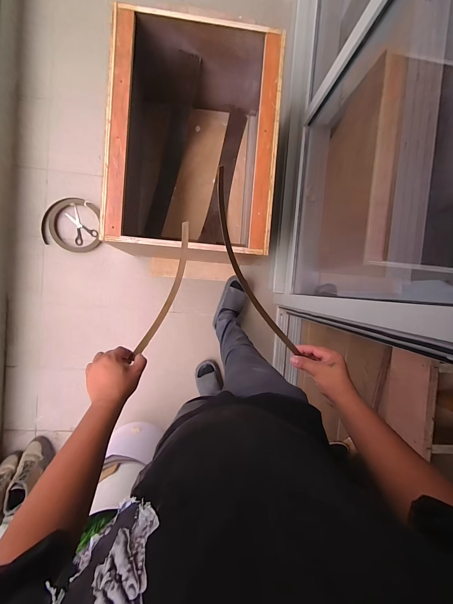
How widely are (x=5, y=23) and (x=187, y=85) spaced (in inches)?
29.47

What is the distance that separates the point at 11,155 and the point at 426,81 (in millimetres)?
1393

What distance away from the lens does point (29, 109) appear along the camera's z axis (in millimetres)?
1107

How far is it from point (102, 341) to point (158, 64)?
1134 millimetres

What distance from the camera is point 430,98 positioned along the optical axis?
54.0 centimetres

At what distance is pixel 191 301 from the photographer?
1.289m

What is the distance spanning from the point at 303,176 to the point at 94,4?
1088mm

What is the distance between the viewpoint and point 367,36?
68.6cm

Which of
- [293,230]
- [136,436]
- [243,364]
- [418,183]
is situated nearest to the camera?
[418,183]

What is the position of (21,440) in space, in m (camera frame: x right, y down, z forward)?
(-0.941, 0.637, 1.243)

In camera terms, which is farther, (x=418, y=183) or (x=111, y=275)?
(x=111, y=275)

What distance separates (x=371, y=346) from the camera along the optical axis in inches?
49.91

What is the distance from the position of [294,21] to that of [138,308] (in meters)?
1.435

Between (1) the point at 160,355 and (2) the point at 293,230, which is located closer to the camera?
(2) the point at 293,230

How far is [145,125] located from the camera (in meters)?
1.061

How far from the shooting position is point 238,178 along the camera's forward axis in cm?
124.8

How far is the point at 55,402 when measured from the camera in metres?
1.292

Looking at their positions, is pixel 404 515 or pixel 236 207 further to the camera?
pixel 236 207

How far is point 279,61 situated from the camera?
843mm

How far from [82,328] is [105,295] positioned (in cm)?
19.5

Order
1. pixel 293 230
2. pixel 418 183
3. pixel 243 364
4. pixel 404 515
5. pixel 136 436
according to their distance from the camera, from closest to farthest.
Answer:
pixel 404 515, pixel 418 183, pixel 243 364, pixel 293 230, pixel 136 436

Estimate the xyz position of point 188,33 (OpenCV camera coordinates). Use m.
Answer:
(-0.122, -0.866, 0.876)

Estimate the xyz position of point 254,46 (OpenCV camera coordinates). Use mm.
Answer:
(90, -828, 880)
